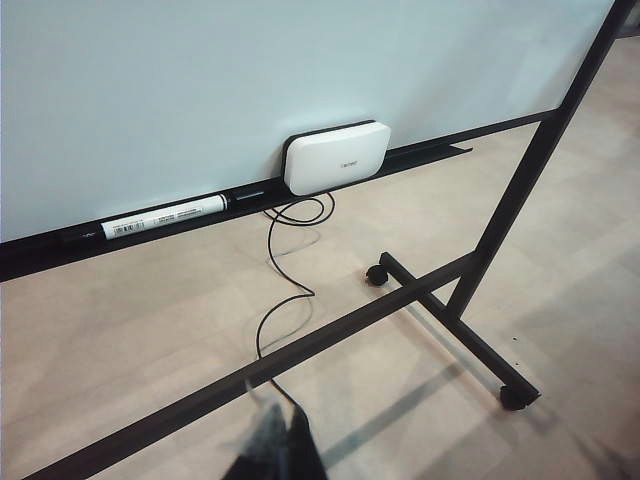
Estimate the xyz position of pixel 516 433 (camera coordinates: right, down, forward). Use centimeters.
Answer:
(42.9, 43.9, 104.3)

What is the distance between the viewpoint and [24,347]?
3.331 ft

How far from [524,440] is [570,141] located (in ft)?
5.895

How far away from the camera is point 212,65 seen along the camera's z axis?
0.356 meters

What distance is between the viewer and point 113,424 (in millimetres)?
922

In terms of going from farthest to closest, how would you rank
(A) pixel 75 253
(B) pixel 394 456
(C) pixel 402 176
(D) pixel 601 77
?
(D) pixel 601 77 > (C) pixel 402 176 > (B) pixel 394 456 > (A) pixel 75 253

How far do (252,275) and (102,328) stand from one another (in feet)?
1.296

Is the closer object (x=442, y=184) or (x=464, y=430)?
(x=464, y=430)

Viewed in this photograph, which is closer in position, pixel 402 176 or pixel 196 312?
pixel 196 312

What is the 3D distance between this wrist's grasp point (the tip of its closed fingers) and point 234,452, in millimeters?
926

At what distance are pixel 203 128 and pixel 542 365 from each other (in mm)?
1139

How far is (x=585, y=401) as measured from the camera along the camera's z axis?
44.73 inches

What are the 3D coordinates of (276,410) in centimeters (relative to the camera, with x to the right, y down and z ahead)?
(-11.4, 37.1, 99.6)

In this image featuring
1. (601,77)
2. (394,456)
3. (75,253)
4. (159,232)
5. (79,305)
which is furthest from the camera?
(601,77)

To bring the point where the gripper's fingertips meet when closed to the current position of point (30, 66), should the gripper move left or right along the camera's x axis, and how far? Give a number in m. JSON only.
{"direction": "left", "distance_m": 0.177}

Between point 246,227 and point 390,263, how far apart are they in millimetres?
476

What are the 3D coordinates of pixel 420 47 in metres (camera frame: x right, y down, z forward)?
(0.097, -0.206, 0.483)

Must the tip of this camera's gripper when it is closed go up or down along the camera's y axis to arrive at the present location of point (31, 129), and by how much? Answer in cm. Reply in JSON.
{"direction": "up", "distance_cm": 11.3}

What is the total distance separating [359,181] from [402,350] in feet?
2.502

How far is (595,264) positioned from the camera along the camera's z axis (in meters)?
1.574

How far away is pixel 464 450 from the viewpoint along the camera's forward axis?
3.256 feet

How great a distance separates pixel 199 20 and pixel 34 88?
119 millimetres

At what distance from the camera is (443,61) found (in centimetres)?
51.9

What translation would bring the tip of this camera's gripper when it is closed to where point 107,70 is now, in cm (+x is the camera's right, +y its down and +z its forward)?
(-14.2, -15.5, 21.8)

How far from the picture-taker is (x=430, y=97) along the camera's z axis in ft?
1.790

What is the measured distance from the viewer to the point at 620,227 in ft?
5.828

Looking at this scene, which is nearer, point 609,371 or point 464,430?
point 464,430
